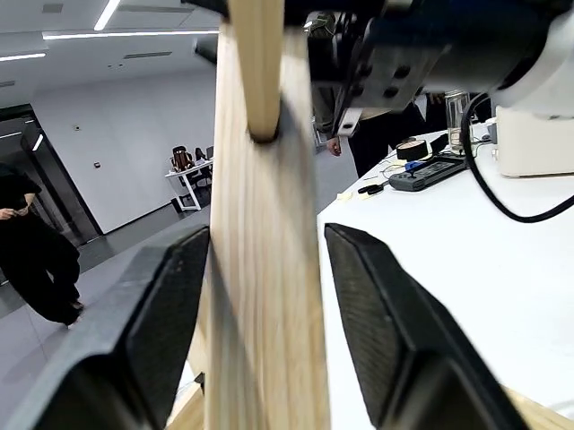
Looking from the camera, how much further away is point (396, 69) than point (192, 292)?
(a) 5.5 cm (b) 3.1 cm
(a)
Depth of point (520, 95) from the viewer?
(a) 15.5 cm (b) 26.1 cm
(a)
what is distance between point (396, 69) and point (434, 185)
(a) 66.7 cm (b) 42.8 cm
(a)
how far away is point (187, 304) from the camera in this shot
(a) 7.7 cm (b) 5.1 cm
(a)
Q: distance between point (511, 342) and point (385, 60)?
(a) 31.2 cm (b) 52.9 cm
(a)
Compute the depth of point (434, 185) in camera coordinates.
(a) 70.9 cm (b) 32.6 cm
(a)
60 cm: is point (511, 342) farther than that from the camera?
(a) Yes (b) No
(b)
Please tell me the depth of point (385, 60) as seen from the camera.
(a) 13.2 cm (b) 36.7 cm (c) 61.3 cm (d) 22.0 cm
(a)
